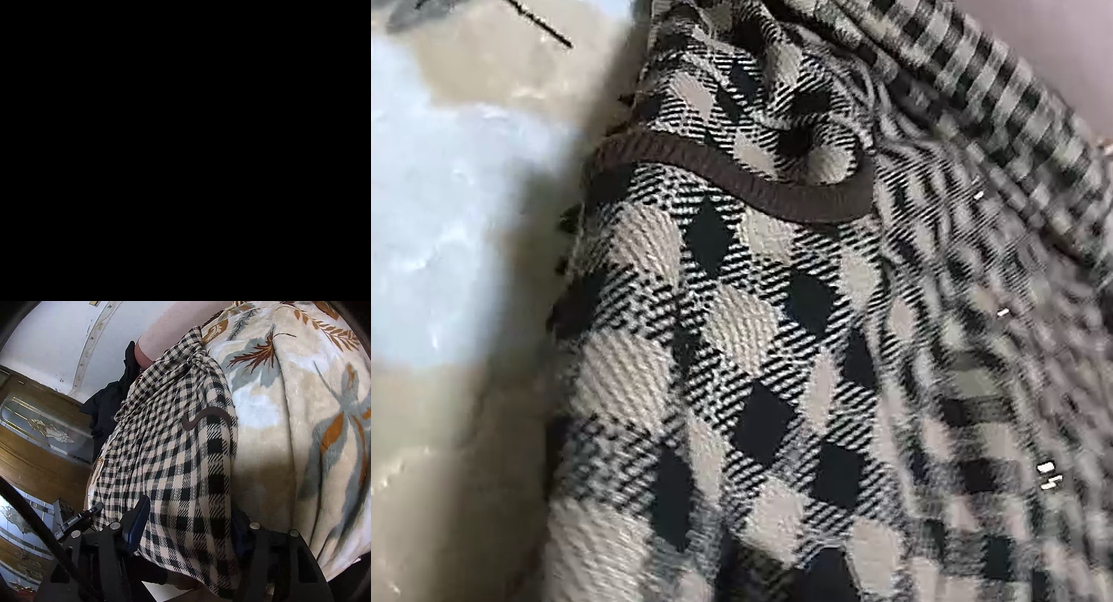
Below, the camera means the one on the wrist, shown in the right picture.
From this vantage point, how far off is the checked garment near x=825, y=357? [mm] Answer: 145 millimetres
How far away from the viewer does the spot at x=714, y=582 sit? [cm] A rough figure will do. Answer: 11 centimetres
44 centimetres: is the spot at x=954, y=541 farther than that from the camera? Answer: Nope
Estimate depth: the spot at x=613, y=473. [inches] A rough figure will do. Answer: 4 inches
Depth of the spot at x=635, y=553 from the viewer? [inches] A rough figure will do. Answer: 4 inches
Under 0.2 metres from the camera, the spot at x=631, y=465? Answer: Yep
